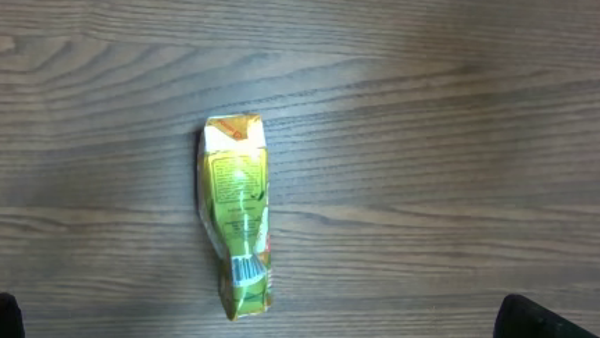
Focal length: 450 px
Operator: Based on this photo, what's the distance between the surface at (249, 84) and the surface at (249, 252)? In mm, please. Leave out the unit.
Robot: 136
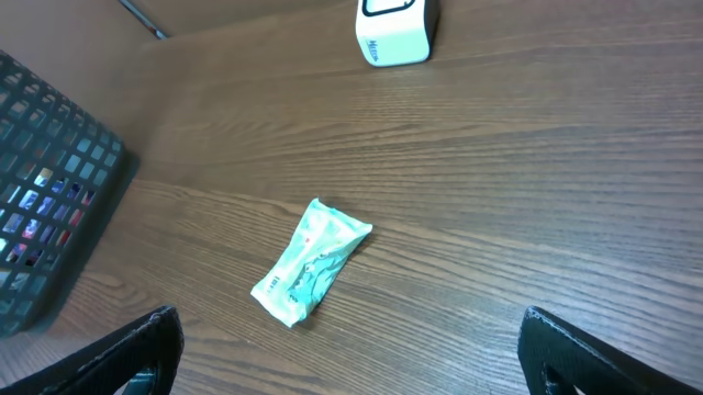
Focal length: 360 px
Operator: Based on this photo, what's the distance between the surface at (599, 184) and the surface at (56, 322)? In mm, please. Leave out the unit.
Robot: 740
